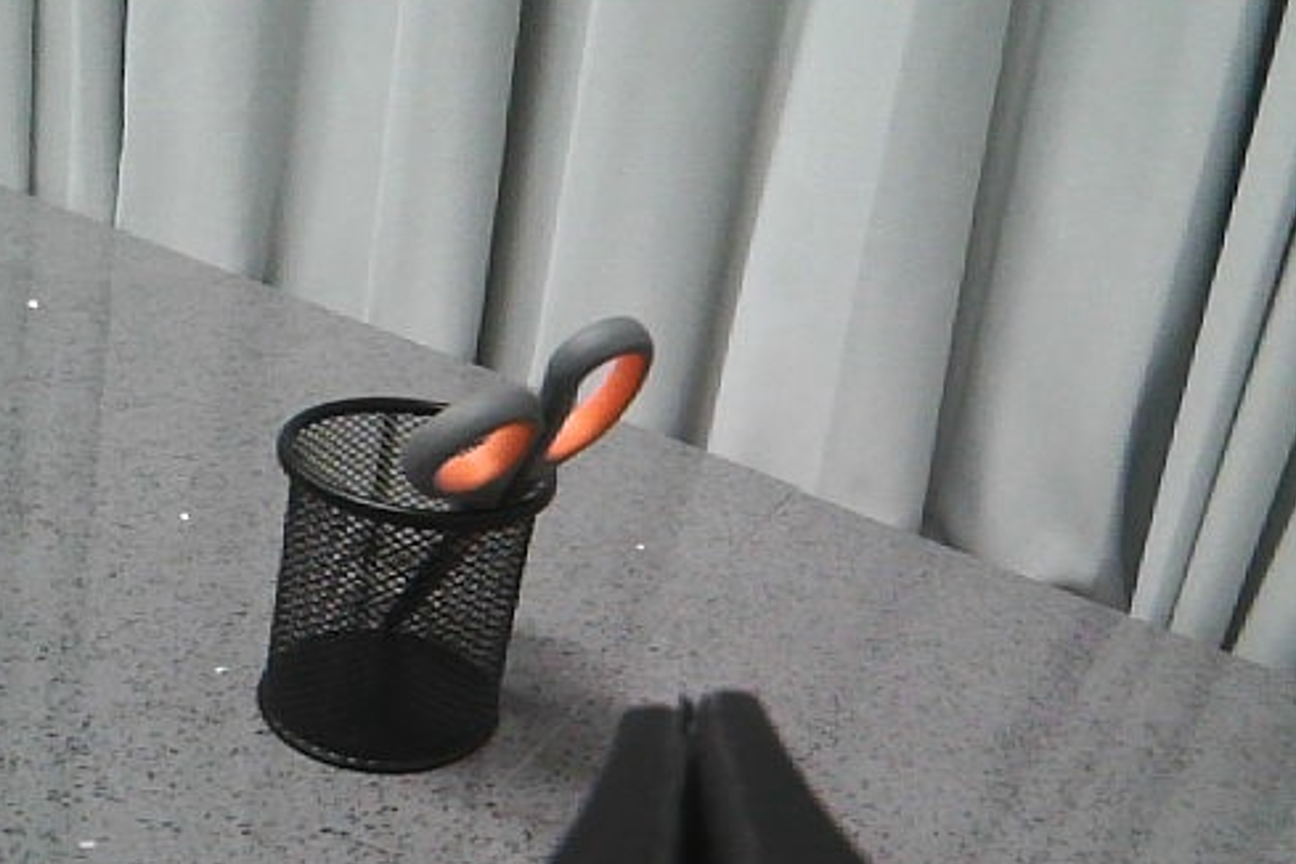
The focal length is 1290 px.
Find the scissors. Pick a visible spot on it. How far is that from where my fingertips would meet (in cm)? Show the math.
Where the fingertips would meet: pixel (704, 796), depth ~ 11.7 cm
Scissors: pixel (483, 451), depth ~ 36.7 cm
Forward = object depth - fingertip depth = 36.7 - 11.7 = 25.0 cm
Right of the fingertips ~ -6.1 cm
Down from the fingertips ~ -3.0 cm
Distance = sqrt(forward**2 + right**2 + down**2) = sqrt(25.0**2 + (-6.1)**2 + (-3.0)**2) = 25.9 cm
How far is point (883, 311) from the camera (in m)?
0.662
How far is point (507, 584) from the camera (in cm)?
42.0
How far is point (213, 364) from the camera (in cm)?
68.6
